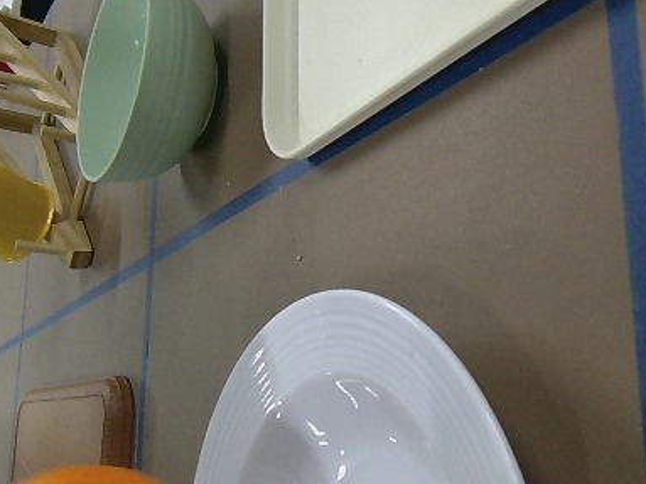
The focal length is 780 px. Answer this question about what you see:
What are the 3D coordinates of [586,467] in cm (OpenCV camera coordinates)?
(7.5, 6.5, 21.4)

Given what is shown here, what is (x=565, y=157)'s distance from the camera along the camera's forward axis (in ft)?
0.79

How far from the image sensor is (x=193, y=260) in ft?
1.62

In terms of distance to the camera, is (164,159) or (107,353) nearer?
(164,159)

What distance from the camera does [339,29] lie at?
370mm

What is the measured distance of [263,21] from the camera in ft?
1.36

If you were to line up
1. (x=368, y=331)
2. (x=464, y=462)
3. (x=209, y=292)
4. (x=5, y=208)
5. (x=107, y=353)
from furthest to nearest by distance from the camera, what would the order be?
(x=5, y=208) → (x=107, y=353) → (x=209, y=292) → (x=368, y=331) → (x=464, y=462)

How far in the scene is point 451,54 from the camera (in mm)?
283

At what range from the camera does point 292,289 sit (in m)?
0.38

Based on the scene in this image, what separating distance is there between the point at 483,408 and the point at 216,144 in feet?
1.04

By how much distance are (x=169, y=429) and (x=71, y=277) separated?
11.72 inches

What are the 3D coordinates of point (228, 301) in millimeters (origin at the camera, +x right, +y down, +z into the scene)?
(-52, 33, 439)

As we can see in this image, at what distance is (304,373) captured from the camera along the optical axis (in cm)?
29.9

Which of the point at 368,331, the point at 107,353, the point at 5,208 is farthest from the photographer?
the point at 5,208

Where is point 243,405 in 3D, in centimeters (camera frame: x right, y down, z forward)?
(-3.4, 7.0, 33.3)

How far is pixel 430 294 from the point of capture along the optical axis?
28.8 cm

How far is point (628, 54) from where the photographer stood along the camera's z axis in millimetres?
225

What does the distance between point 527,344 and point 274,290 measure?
7.02 inches

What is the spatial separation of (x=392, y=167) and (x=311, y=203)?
65 mm

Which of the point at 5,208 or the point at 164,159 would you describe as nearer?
the point at 164,159

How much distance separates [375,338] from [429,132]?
0.09 metres

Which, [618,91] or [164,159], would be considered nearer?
[618,91]

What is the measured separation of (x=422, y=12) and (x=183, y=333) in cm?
26.3
